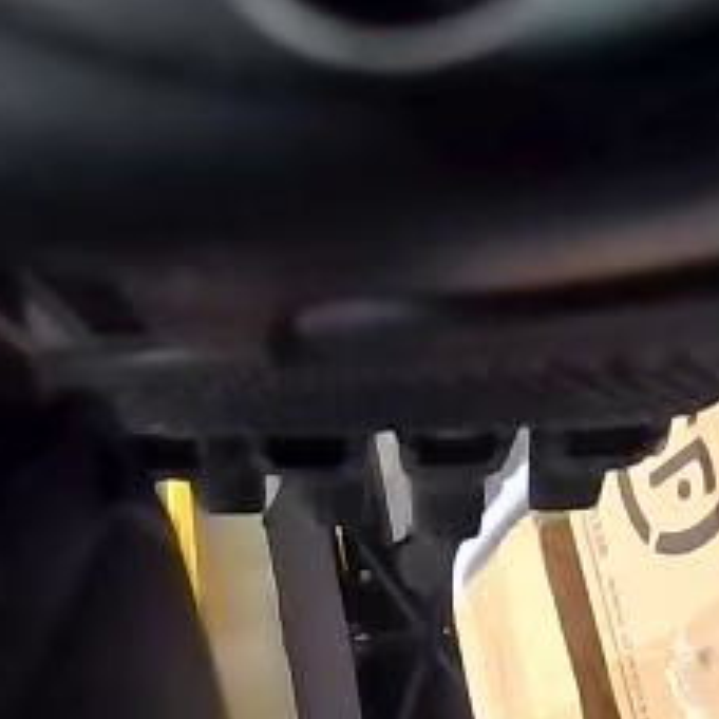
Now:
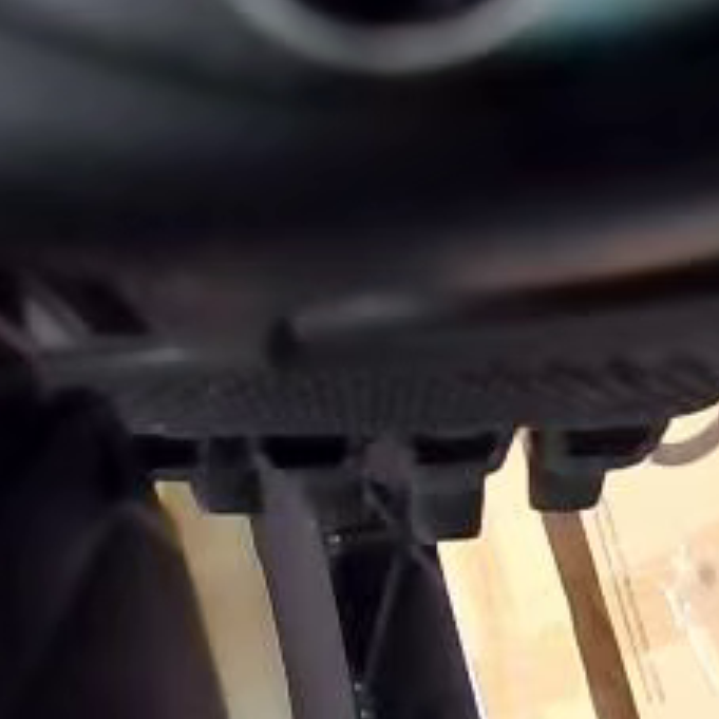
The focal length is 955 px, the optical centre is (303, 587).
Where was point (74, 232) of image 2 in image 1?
on the gripper
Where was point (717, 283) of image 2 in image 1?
on the gripper
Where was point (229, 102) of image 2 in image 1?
on the gripper
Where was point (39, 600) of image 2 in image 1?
on the gripper
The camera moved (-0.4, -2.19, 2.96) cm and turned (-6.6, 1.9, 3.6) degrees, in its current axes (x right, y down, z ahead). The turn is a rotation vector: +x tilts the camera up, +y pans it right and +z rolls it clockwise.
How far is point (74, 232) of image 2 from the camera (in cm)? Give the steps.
Same point in image 1: it moves with the camera, so can't triangulate
Estimated depth ≈ 5.4 cm
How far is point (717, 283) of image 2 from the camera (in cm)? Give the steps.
Same point in image 1: it moves with the camera, so can't triangulate
Estimated depth ≈ 5.6 cm
